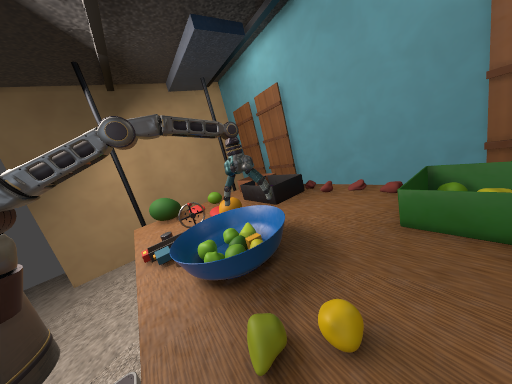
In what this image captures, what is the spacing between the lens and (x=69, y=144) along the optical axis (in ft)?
2.001

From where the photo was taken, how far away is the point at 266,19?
245.4 centimetres

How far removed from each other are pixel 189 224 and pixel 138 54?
2.444 m

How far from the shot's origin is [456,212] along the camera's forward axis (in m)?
0.747

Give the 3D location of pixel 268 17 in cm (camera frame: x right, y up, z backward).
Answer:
(16.5, 230.7, -242.5)

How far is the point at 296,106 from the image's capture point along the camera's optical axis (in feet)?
8.642

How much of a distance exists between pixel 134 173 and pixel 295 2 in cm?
343.0

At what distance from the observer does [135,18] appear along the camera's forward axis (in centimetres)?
191.2

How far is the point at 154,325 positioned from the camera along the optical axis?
72.5 cm

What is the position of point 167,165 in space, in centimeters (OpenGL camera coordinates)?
(-171.7, 51.4, -355.9)

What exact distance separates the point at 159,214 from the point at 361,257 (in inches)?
79.49

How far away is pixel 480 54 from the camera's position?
1.287 meters

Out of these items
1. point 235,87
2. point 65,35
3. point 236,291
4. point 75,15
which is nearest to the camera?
point 236,291

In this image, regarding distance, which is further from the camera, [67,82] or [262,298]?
[67,82]

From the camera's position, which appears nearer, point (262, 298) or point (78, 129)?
point (262, 298)

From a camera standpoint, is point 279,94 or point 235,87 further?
point 235,87

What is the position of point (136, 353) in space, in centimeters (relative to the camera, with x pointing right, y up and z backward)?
(-99.5, -134.4, -152.7)

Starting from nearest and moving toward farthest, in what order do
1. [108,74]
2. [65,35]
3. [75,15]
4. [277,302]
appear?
[277,302] < [75,15] < [65,35] < [108,74]

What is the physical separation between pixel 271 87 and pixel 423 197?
2.603 m

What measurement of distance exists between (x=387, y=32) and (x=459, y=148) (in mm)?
1178

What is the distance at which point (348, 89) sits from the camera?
79.72 inches

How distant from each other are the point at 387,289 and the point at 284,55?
290.3 centimetres

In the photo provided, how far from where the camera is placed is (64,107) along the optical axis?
8.988ft
